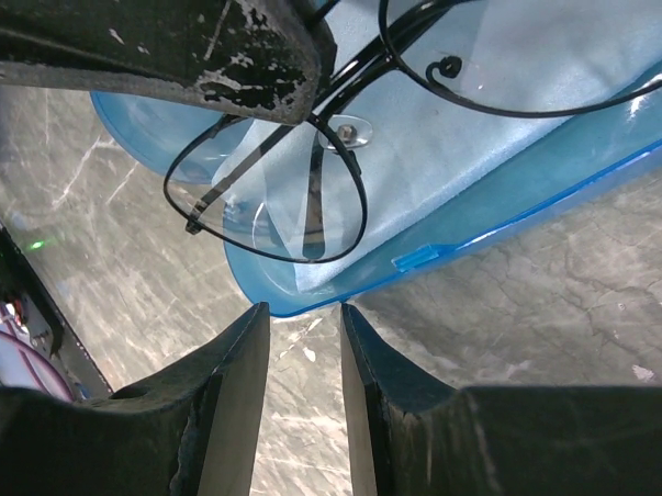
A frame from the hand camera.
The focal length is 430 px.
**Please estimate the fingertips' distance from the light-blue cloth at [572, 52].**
My estimate: 105 mm.

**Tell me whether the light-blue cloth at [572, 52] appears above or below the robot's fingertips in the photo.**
The light-blue cloth at [572, 52] appears above the robot's fingertips in the photo.

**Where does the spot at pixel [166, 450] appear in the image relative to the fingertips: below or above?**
In the image, the spot at pixel [166, 450] is below the fingertips.

